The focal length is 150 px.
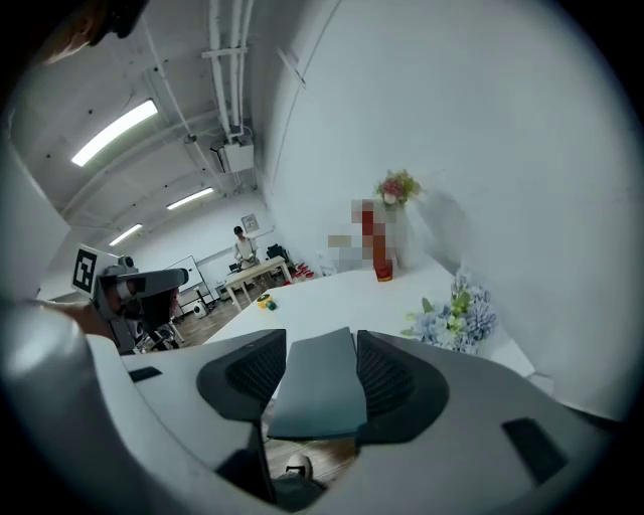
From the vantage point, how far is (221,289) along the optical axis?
4.181 m

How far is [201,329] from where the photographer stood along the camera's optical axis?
8.619 ft

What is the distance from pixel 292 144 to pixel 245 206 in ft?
13.010

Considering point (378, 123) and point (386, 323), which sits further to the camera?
point (378, 123)

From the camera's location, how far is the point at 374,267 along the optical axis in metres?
0.505

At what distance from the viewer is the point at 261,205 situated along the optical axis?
16.037 feet

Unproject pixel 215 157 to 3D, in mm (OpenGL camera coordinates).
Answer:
(-1923, 1794, -2232)

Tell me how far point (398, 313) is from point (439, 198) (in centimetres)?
47.7

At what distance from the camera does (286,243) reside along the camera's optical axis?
4.090 meters

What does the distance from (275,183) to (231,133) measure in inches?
46.00

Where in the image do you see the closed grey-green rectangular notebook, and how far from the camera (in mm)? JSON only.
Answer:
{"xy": [316, 387], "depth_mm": 212}

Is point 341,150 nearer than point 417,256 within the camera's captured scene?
No

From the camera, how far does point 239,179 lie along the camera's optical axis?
3787mm

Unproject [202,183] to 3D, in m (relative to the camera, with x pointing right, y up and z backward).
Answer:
(-3.206, 1.935, -3.375)

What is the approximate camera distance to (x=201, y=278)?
160.28 inches

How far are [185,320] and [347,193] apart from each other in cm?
546.1

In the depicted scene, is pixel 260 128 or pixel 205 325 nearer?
pixel 260 128

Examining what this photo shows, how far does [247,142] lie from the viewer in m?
2.223
